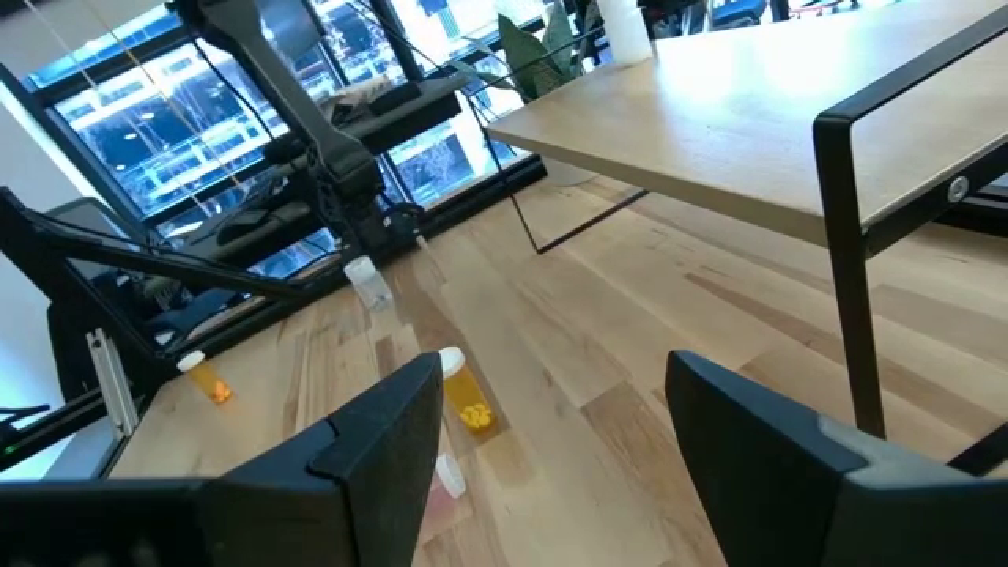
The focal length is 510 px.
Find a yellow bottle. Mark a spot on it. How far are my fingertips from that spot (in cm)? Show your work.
Where the fingertips would meet: at (563, 371), depth ≈ 10.9 cm
Yellow bottle: at (463, 392), depth ≈ 34.2 cm
Forward = object depth − fingertip depth = 34.2 − 10.9 = 23.3 cm
Right of the fingertips ≈ -4.4 cm
Down from the fingertips ≈ 5.4 cm
Total distance = √(forward² + right² + down²) = √(23.3² + (-4.4)² + 5.4²) = 24.3 cm
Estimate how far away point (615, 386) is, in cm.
34.3
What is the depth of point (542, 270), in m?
0.527
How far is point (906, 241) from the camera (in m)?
0.347
